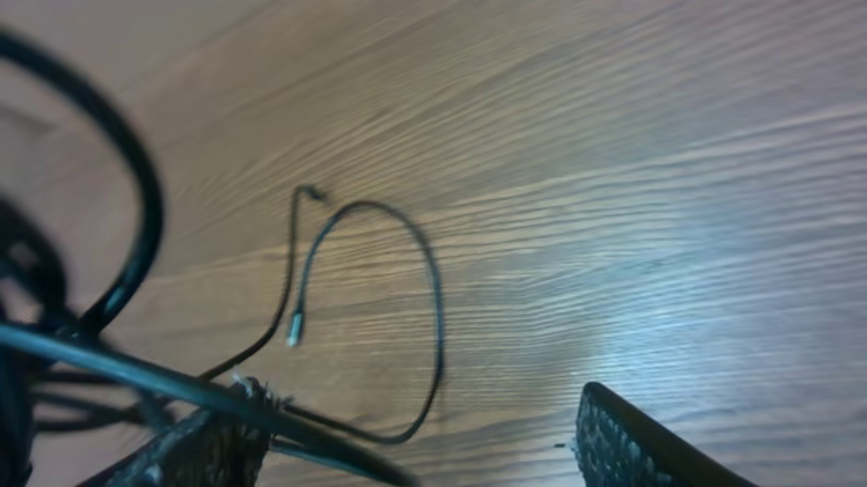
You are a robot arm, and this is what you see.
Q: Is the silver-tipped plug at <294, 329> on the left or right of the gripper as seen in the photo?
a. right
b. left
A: b. left
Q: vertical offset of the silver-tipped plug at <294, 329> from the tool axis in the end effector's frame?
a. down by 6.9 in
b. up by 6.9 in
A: a. down by 6.9 in
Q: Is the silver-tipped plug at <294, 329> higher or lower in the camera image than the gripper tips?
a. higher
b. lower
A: a. higher
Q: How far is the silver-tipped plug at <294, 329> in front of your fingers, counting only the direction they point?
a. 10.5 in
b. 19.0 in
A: a. 10.5 in
